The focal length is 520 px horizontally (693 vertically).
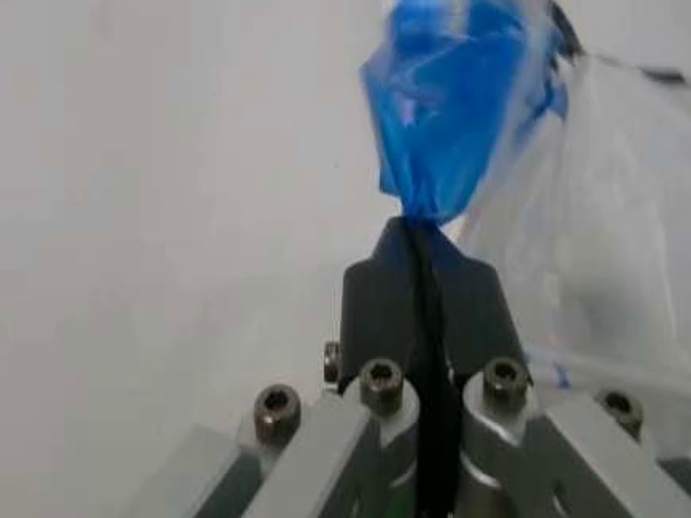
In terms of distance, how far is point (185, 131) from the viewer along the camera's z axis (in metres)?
0.37

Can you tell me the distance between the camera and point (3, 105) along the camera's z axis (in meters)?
0.34

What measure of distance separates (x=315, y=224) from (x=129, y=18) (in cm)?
16.5

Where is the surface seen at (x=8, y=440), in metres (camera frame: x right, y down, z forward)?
(-0.240, 0.097, 0.377)

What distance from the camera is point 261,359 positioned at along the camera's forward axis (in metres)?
0.40

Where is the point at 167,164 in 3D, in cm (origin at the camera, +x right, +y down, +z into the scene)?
(-12.5, -5.0, 36.8)

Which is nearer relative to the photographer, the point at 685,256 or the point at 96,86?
the point at 96,86

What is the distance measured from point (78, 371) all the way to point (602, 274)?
1.390ft

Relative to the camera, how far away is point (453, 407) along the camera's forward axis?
0.09m

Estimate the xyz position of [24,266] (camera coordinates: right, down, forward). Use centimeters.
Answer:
(-21.9, 0.4, 36.0)

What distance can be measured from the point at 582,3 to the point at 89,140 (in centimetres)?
38.2

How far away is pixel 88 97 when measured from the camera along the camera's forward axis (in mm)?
351

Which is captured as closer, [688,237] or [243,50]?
[243,50]

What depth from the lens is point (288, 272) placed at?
397 mm

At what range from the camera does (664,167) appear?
447mm

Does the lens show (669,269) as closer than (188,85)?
No

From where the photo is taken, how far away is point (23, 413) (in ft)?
1.23

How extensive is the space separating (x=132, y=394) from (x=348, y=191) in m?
0.20

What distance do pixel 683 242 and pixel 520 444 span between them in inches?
18.54

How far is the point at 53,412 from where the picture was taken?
0.38 m

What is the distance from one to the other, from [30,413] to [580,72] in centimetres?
46.7
